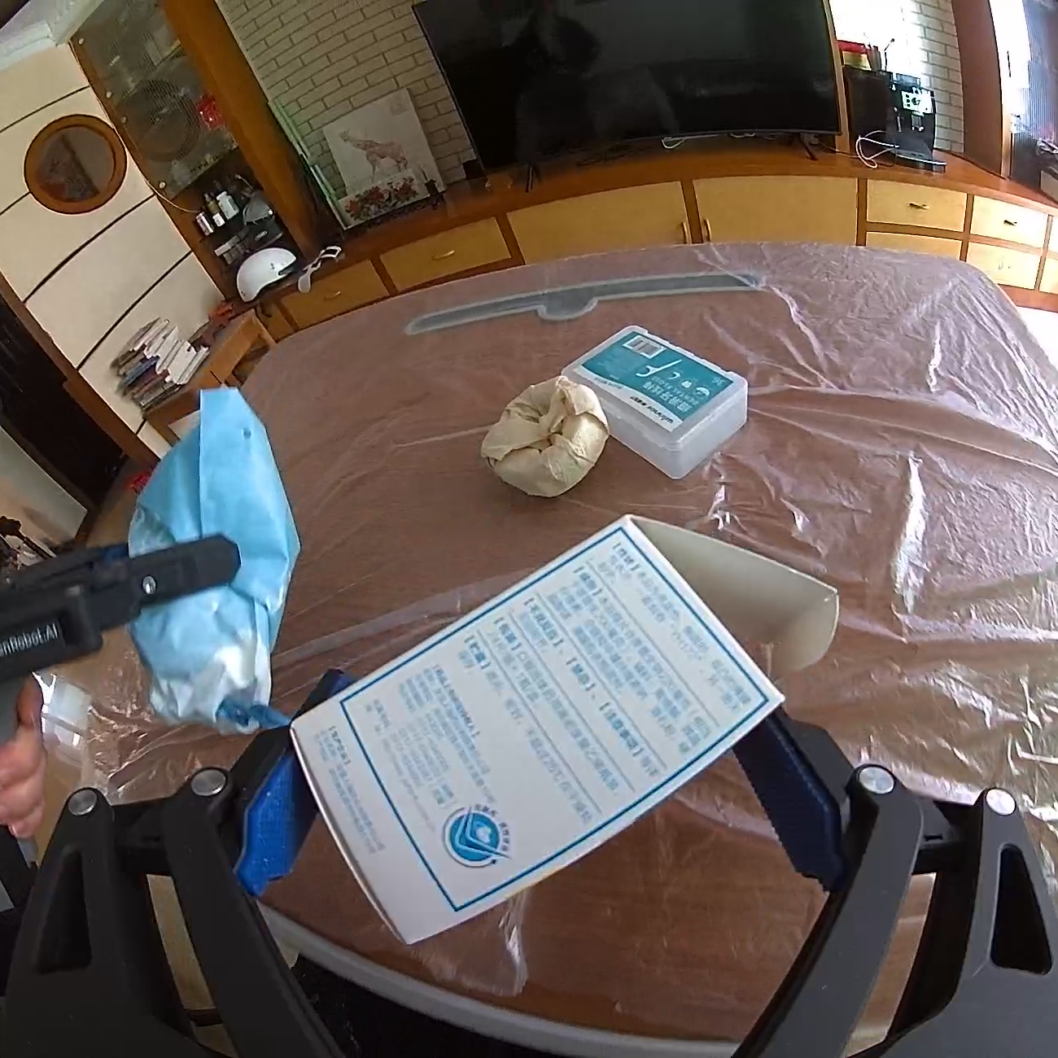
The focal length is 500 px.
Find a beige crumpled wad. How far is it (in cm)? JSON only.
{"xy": [548, 444], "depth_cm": 22.2}
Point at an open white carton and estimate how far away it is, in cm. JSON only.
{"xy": [569, 652], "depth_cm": 9.0}
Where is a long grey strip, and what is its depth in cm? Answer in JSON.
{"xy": [569, 302], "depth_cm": 32.3}
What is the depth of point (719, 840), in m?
0.139
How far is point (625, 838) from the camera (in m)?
0.148
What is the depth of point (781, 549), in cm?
18.6
